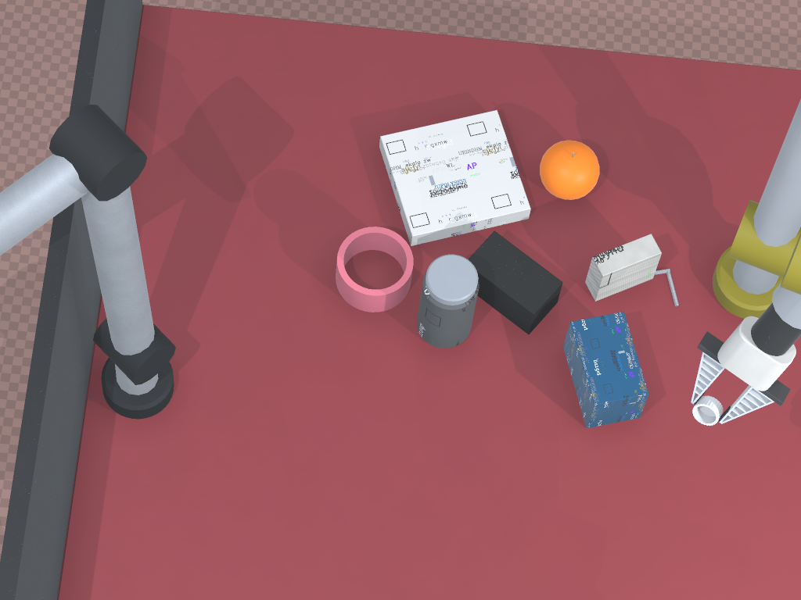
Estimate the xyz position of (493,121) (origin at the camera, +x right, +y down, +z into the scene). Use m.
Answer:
(0.116, -0.222, 3.216)

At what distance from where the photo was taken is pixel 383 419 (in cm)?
307.0

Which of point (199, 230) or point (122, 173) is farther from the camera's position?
point (199, 230)

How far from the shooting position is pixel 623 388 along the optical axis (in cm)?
302.4

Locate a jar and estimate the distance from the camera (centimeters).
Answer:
(447, 301), 299.2 centimeters

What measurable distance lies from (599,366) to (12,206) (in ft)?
2.71

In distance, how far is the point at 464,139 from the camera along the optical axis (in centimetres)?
320.3

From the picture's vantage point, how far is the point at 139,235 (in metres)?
3.15

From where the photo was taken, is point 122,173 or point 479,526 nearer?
point 122,173

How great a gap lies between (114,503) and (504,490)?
0.46m

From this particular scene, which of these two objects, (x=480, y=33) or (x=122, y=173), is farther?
(x=480, y=33)

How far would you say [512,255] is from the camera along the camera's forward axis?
10.181ft

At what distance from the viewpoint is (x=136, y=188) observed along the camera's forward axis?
3180mm

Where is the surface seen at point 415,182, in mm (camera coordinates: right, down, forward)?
(19, -144, 3174)

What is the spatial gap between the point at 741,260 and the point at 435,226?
1.232ft

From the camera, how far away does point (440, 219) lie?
315.4 cm

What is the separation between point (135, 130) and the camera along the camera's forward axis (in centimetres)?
321.4

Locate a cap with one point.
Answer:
(708,410)

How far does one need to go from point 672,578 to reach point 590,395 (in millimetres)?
233
